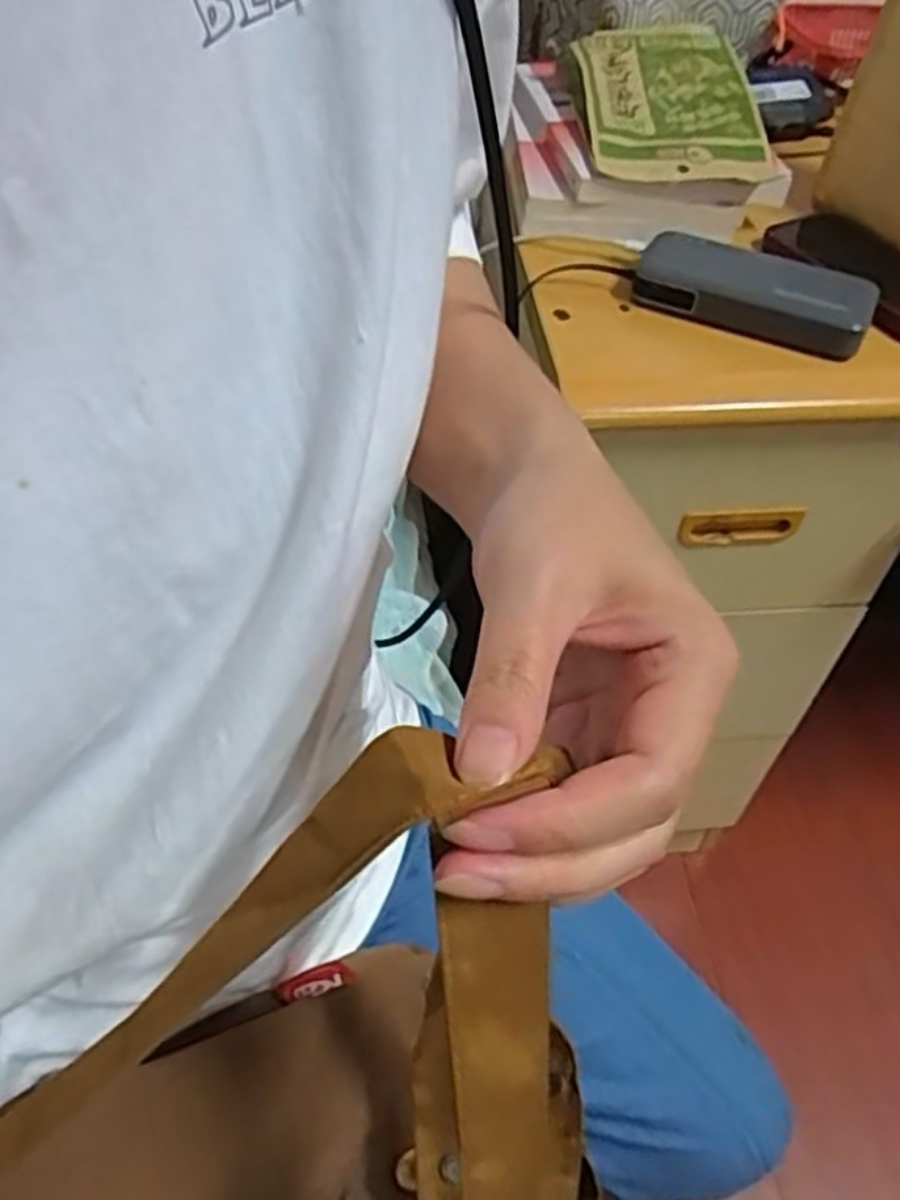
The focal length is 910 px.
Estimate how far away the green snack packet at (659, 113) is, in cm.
74.9
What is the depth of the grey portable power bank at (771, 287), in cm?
64.7
